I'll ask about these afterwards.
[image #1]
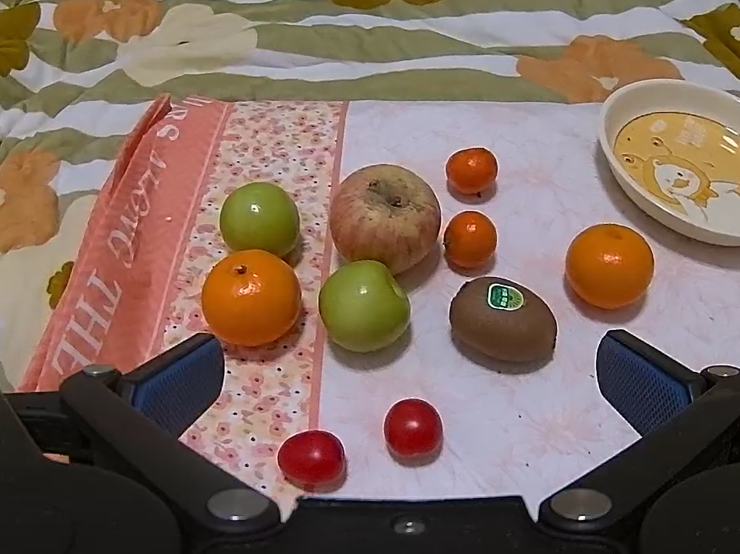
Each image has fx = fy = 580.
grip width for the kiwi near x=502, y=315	65 millimeters
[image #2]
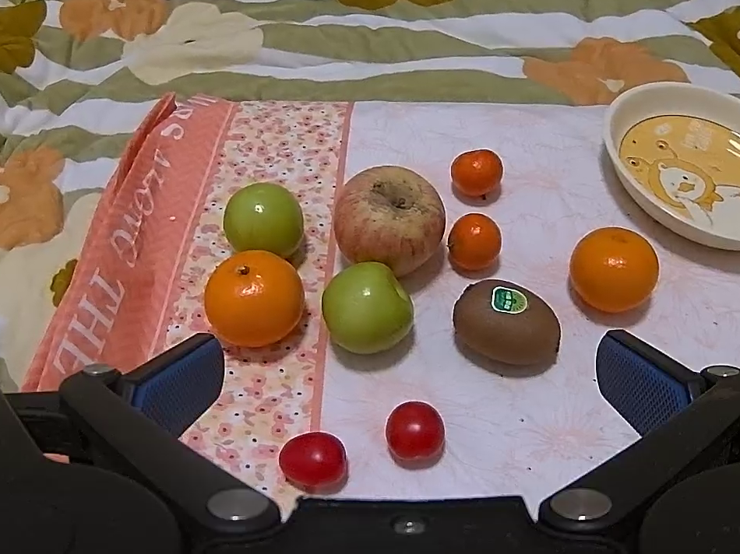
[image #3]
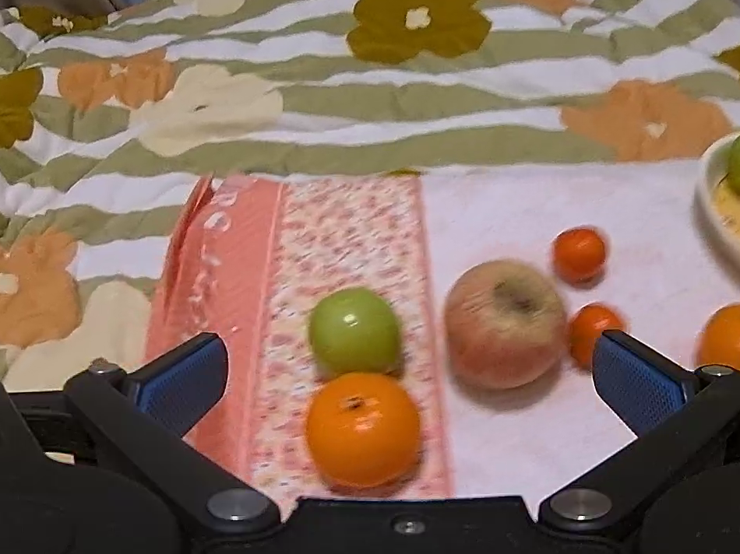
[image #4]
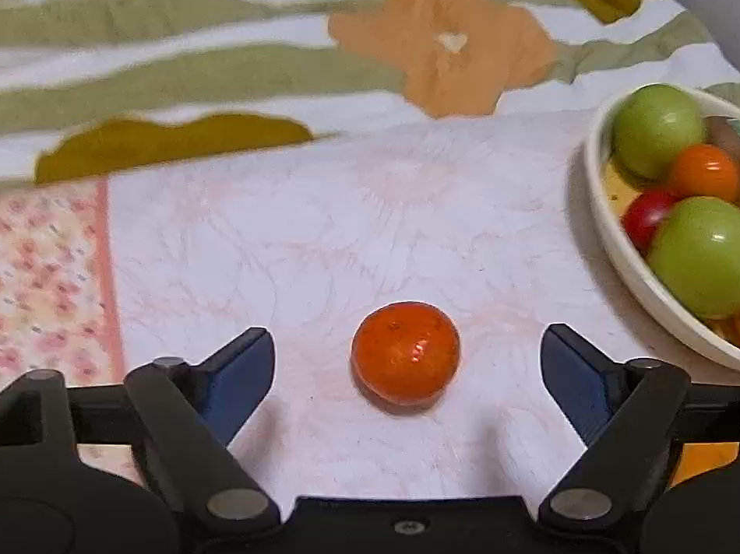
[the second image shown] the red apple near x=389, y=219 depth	346 millimeters
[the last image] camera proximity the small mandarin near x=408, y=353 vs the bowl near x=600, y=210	the small mandarin
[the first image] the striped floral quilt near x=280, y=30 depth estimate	931 millimeters
